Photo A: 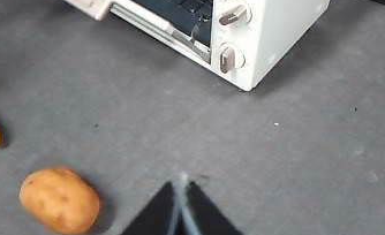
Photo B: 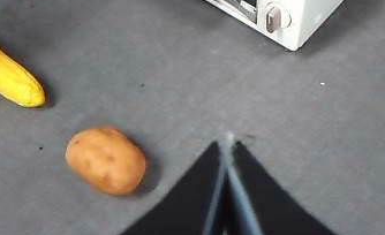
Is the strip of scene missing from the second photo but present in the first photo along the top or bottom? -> Top
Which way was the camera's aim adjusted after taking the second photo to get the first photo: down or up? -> Up
